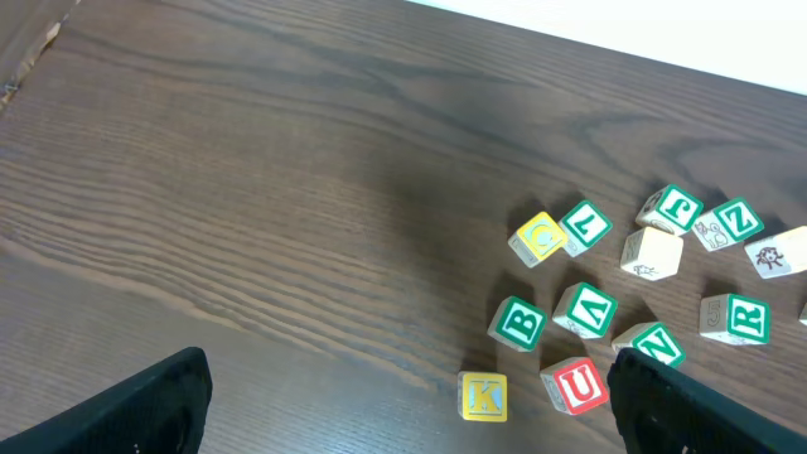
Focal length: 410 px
forward reach from the jaw tips to the cube at x=578, y=392:
5 in
the cube at x=578, y=392 sideways correction:
right by 5 in
lateral correction for the block at x=653, y=247:
right
Hand cam up/down from the tool axis for the cube at x=578, y=392:
down
forward gap from the jaw tips along the gripper's pointing direction to the block at x=653, y=247:
8 in
